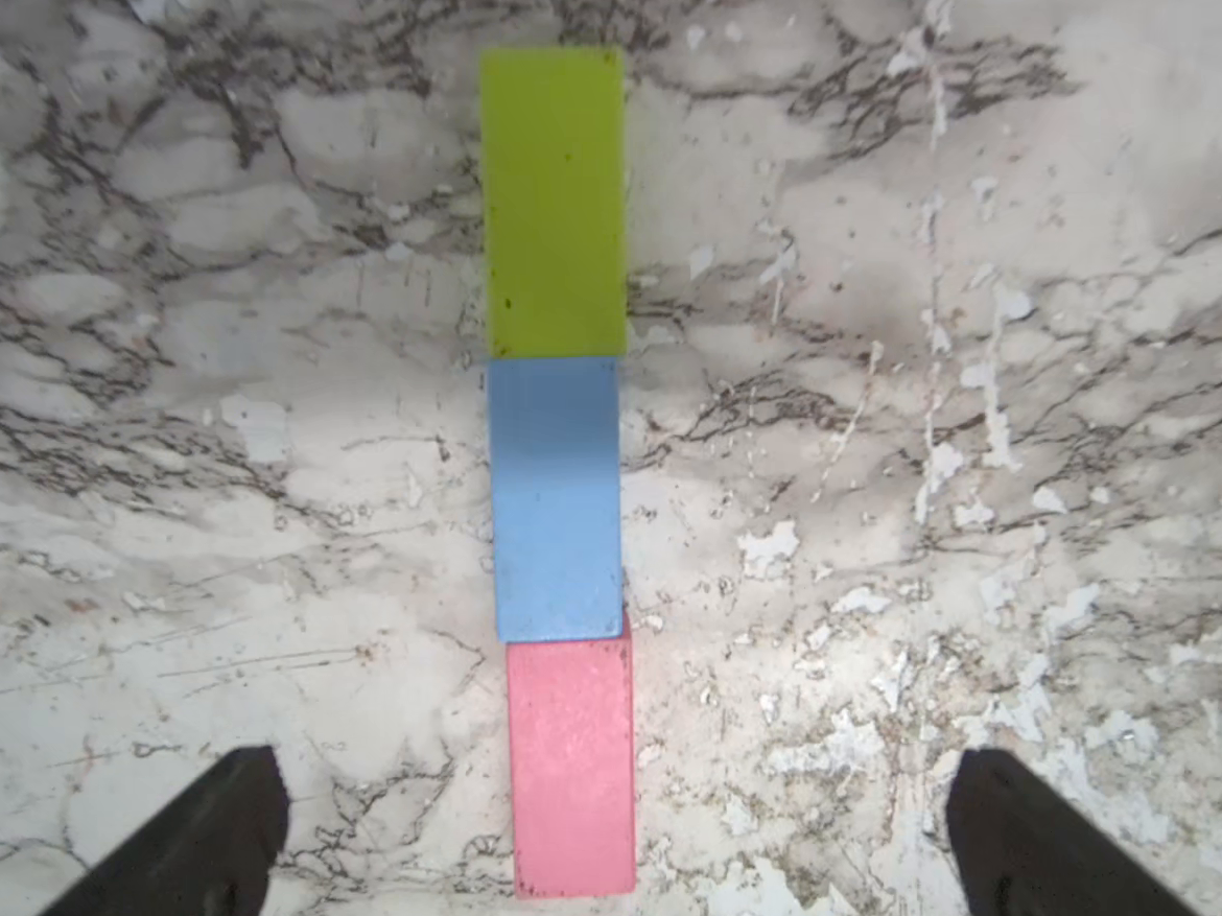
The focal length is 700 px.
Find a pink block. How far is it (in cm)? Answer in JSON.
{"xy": [570, 836], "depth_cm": 15.8}
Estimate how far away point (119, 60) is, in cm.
15.2
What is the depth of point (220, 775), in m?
0.085
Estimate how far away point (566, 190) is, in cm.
14.6
